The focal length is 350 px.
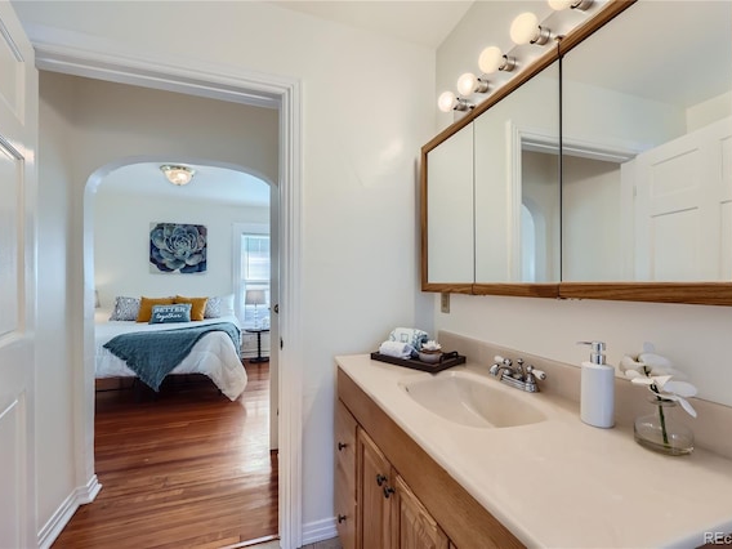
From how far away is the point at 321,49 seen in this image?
5.09 feet

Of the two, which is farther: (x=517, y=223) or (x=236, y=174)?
(x=236, y=174)

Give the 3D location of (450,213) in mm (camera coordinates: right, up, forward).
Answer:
(367, 264, 1491)

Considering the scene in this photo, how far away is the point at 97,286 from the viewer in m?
4.86

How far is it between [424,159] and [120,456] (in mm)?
2666

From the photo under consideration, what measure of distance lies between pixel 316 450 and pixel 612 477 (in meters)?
1.23

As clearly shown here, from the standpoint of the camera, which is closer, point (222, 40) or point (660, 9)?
point (660, 9)

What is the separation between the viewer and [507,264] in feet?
3.94

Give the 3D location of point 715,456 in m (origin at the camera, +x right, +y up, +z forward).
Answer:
(0.69, -0.36, 0.67)

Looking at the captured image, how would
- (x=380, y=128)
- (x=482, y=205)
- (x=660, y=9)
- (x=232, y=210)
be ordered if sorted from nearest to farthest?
(x=660, y=9)
(x=482, y=205)
(x=380, y=128)
(x=232, y=210)

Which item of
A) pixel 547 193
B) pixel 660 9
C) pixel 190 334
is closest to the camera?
pixel 660 9

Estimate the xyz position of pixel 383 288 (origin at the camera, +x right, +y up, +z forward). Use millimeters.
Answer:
(86, -64, 1645)

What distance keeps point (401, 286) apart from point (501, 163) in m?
0.71

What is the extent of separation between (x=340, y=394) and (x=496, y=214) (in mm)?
941

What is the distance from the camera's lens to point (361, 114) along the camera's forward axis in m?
1.60

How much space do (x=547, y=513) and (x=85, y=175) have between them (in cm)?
234

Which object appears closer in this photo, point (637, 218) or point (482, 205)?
point (637, 218)

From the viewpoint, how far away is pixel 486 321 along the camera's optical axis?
1368 mm

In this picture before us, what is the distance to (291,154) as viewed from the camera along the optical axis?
1493 mm

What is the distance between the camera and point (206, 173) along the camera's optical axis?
3922mm

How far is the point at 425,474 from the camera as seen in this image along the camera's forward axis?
761mm

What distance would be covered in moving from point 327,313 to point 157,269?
177 inches

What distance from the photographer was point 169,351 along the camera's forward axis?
3275 mm
